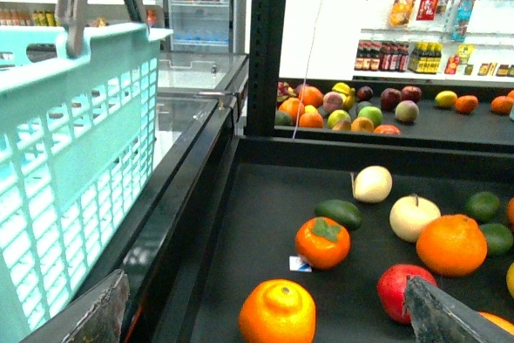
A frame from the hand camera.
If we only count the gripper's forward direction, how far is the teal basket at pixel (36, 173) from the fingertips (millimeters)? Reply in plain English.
Around 117 mm forward.
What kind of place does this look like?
A grocery store produce section
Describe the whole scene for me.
Loose fruits and vegetables in orange, red, green and pale yellow lie in a black display bin, with more produce in another bin behind it. A pale green basket with holes stands on the left, and shelves of bottles and other packaged goods are in the background. Dark gripper fingertips show at the bottom corners.
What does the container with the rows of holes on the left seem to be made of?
It seems to be made of plastic.
